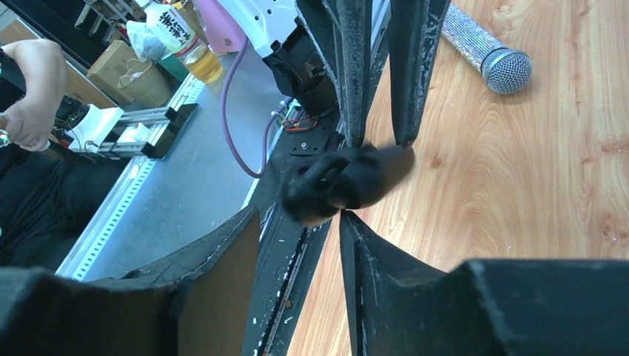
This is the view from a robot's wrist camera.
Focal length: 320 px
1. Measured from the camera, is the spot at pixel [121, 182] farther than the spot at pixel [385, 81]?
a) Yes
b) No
a
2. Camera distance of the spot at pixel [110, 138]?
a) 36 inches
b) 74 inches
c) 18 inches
a
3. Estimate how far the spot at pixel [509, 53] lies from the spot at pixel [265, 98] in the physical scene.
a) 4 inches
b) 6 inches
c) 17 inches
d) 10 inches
c
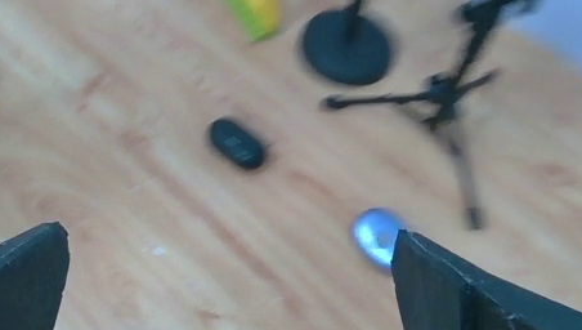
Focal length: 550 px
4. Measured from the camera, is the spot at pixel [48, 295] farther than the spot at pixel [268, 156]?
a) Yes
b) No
b
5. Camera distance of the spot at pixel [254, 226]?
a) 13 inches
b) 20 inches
b
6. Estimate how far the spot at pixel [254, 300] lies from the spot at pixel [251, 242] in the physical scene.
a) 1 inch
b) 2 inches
b
